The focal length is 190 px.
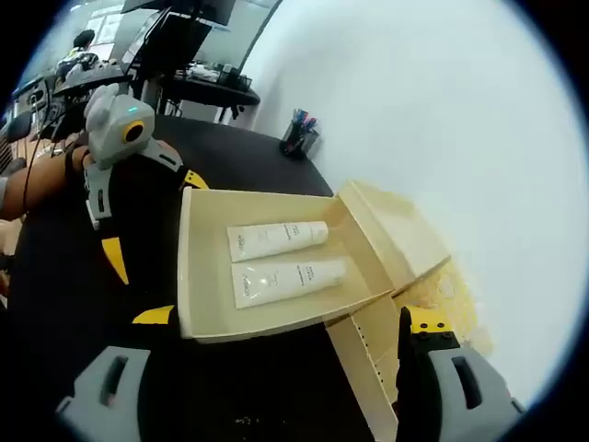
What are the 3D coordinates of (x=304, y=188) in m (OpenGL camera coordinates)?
(0.030, 0.076, -0.464)

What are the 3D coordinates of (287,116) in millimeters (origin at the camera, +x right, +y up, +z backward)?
(-18, 451, -766)

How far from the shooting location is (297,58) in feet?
2.392

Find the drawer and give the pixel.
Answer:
(189,267)

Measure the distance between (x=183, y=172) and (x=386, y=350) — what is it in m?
0.367

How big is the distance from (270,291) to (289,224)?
83mm

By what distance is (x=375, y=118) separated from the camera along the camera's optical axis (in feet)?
1.326

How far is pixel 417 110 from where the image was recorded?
12.14 inches

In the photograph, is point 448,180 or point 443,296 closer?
point 443,296

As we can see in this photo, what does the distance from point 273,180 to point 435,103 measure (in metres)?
0.404

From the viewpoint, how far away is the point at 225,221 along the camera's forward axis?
0.650ft

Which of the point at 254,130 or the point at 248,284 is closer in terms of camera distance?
the point at 248,284

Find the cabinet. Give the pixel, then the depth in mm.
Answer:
(396, 235), 177 mm

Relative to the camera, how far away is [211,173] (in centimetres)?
34.1

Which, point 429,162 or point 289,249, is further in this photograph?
point 429,162

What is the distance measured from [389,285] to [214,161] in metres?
0.378

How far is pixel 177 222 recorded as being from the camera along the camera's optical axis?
235 millimetres

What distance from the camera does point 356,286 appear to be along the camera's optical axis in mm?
199

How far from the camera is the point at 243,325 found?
14.3 cm
